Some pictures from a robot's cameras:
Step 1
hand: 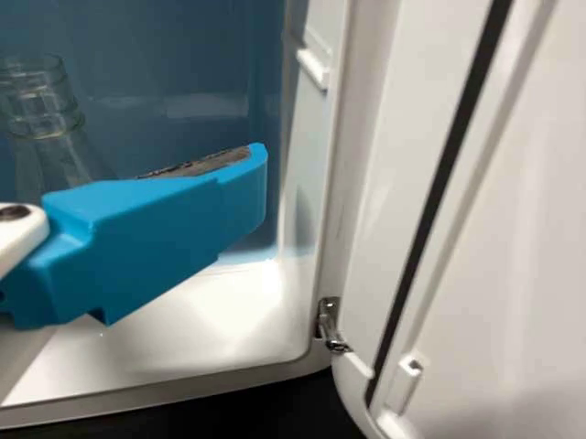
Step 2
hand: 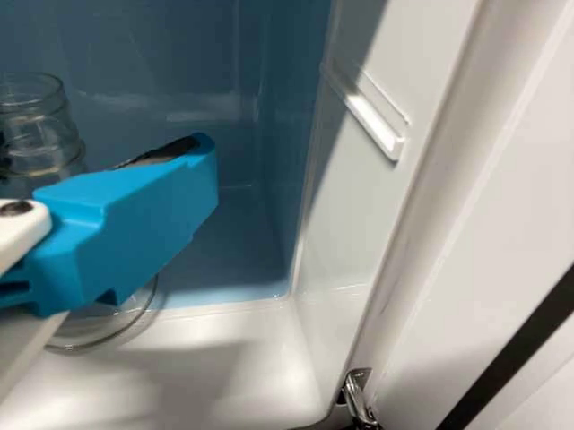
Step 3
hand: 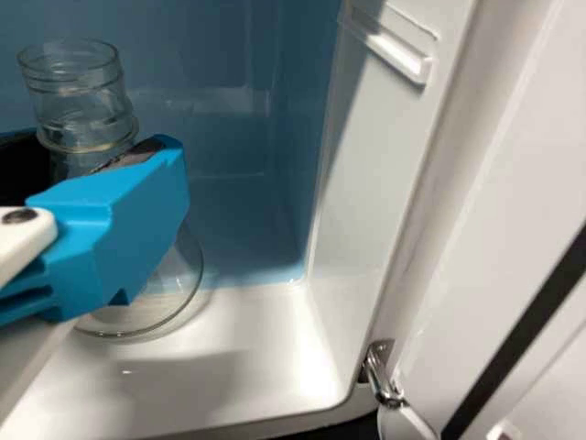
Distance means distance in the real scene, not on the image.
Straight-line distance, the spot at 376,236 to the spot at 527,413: 7.5cm.
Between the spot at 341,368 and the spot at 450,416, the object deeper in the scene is the spot at 341,368.
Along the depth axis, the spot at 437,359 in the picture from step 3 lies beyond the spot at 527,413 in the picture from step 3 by 2.2cm.
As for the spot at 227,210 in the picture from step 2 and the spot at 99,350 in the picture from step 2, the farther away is the spot at 227,210 in the picture from step 2.
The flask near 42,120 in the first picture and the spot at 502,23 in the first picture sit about 20.0cm from each other.
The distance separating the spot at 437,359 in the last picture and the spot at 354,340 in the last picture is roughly 3.9cm.
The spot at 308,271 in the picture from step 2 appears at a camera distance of 22.0cm.
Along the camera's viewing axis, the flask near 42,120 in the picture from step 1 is 19.8cm out.
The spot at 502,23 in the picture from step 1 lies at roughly 10.5cm from the camera.
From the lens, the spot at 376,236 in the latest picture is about 15.8cm away.
